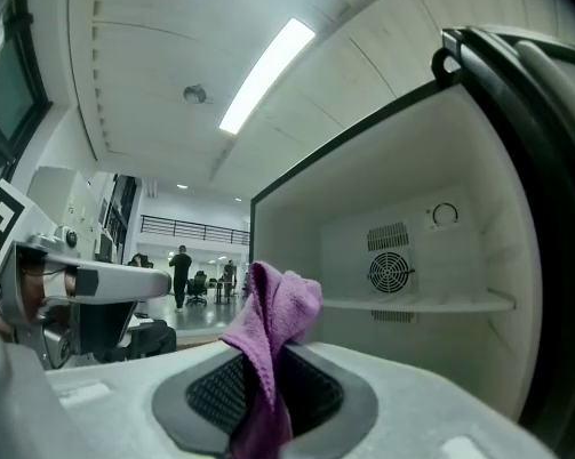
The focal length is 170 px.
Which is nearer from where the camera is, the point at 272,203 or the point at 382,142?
the point at 382,142

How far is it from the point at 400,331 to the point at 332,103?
2.169 meters

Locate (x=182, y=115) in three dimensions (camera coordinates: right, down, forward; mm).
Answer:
(-1181, -1377, 1650)

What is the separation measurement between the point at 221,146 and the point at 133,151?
137.3 centimetres

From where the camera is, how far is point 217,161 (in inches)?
99.04

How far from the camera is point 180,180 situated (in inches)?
100.14

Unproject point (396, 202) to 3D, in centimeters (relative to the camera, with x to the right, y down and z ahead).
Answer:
(22.4, -5.9, 33.3)

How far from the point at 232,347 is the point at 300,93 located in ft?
6.996

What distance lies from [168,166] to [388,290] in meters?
3.204

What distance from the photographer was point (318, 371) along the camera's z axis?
2.38 inches

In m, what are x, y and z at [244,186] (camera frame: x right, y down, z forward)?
(-0.836, -0.852, 3.294)

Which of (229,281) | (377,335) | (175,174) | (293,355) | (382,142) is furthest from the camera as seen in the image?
(229,281)

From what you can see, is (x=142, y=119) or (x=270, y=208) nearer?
(x=270, y=208)

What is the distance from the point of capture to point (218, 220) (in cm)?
423.1

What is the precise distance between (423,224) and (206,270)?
4.689m

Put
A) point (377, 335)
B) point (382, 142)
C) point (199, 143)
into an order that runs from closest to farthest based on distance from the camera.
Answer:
1. point (382, 142)
2. point (377, 335)
3. point (199, 143)

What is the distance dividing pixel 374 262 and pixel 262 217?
0.258 m

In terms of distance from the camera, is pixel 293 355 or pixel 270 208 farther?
pixel 270 208

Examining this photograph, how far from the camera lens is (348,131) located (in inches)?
8.23

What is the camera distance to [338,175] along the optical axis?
0.868 ft

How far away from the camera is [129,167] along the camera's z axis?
203.0 cm

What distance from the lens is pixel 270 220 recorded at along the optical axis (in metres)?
0.379

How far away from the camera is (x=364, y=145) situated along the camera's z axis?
0.203 m
